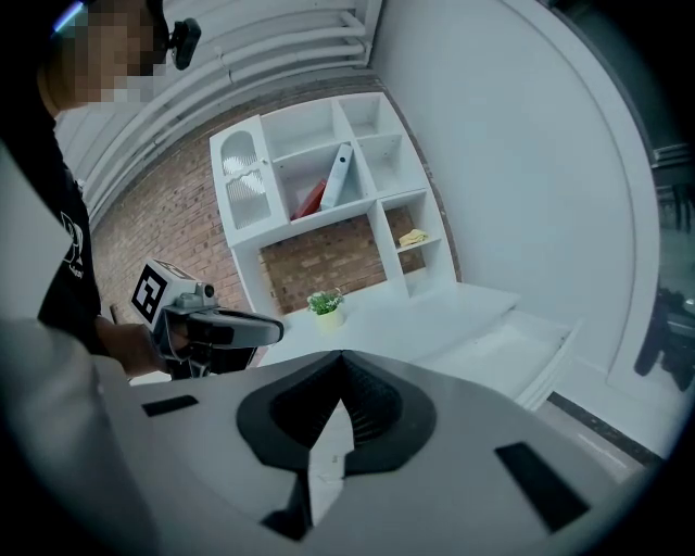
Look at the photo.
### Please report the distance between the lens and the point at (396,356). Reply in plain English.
The point at (396,356) is at a depth of 41.7 cm.

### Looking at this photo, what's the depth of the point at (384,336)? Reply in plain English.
In camera coordinates, the point at (384,336) has a depth of 54.1 cm.

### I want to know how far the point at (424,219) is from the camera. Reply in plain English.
The point at (424,219) lies at roughly 81.1 cm from the camera.

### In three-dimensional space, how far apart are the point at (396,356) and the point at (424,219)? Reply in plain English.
The distance of the point at (396,356) from the point at (424,219) is about 71.2 cm.

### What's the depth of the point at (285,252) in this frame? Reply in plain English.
The point at (285,252) is at a depth of 97.1 cm.

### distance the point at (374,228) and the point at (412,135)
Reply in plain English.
In the real scene, the point at (374,228) and the point at (412,135) are separated by 86.6 cm, point to point.

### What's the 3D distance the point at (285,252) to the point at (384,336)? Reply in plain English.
The segment joining the point at (285,252) and the point at (384,336) has a length of 74.9 cm.

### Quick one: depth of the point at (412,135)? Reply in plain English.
In camera coordinates, the point at (412,135) has a depth of 96.3 cm.

